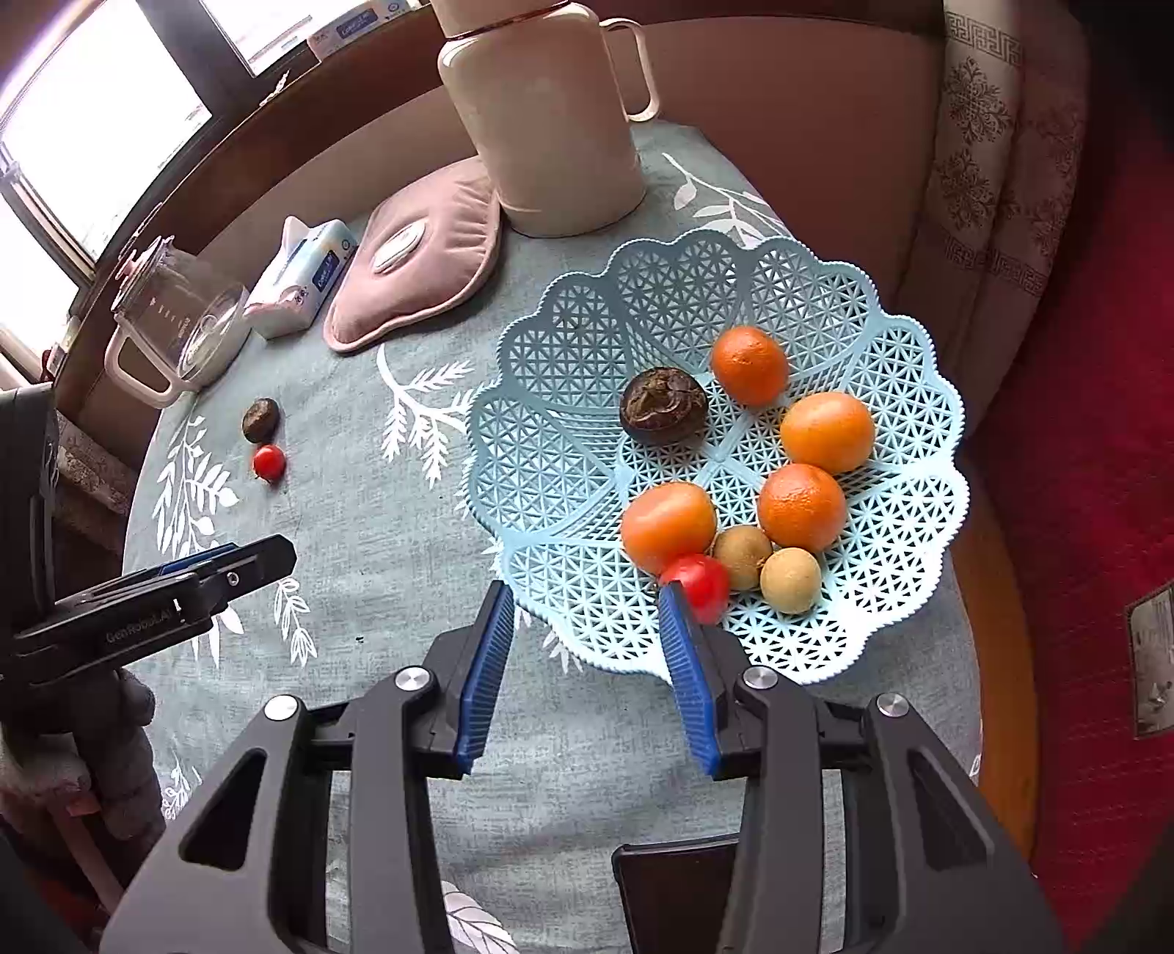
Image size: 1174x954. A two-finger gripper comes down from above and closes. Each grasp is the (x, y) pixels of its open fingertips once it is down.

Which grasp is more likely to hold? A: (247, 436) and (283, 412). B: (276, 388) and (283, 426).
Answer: A

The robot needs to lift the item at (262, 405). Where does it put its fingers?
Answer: [[248, 454], [282, 393]]

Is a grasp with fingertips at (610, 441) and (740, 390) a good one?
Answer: No

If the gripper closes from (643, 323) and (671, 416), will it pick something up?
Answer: No

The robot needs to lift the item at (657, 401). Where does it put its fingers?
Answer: [[644, 477], [681, 363]]

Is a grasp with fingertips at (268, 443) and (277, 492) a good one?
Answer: Yes

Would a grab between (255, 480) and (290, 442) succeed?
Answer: Yes

